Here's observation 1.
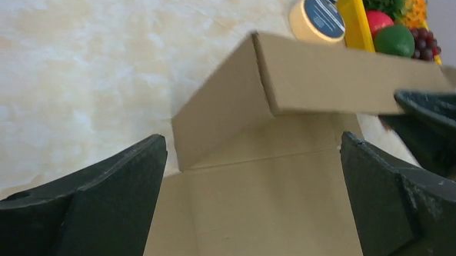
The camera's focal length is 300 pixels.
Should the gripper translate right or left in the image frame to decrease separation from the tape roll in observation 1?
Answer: right
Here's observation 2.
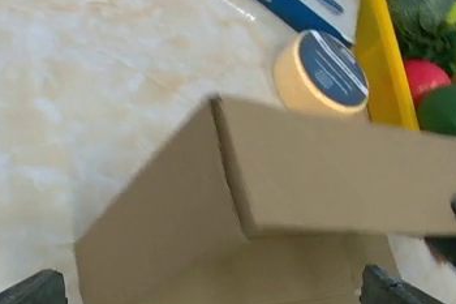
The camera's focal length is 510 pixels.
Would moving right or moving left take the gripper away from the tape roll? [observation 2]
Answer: left
